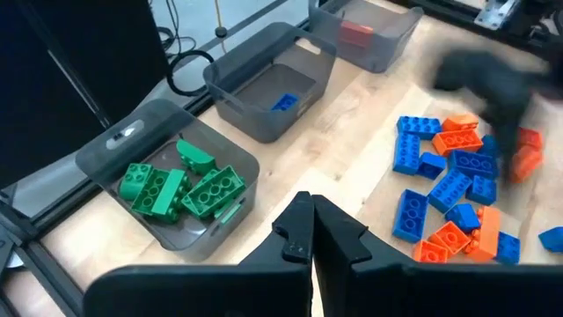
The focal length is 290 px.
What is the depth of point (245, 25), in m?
2.128
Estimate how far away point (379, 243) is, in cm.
6.7
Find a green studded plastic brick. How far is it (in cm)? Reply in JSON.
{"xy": [137, 173], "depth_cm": 39.5}
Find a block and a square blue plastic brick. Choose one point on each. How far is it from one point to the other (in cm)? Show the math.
Block: pixel (450, 188), depth ≈ 39.4 cm
Square blue plastic brick: pixel (409, 218), depth ≈ 36.8 cm
Offset in the image plane ≈ 7.8 cm
Depth offset = 39.4 - 36.8 = 2.6 cm
Straight-line distance = √(offset in the image plane² + depth offset²) = √(7.8² + 2.6²) = 8.2 cm
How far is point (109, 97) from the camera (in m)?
1.374
